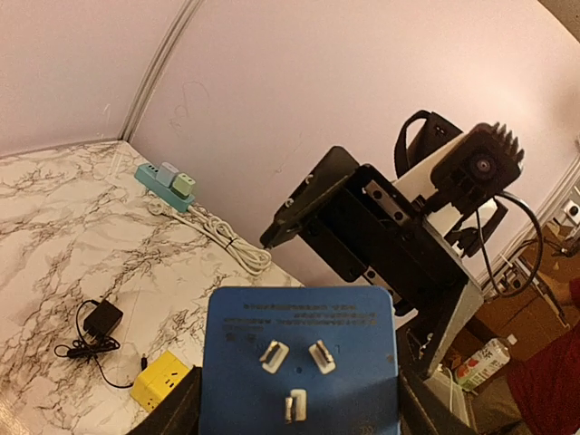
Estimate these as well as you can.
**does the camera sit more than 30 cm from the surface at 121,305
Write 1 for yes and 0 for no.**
1

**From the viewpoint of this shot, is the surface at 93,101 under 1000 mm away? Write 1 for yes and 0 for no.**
1

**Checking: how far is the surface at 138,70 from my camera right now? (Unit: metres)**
Approximately 0.670 m.

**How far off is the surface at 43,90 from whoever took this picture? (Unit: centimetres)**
Approximately 44.4 cm.

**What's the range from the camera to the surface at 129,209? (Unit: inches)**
Approximately 22.2 in.

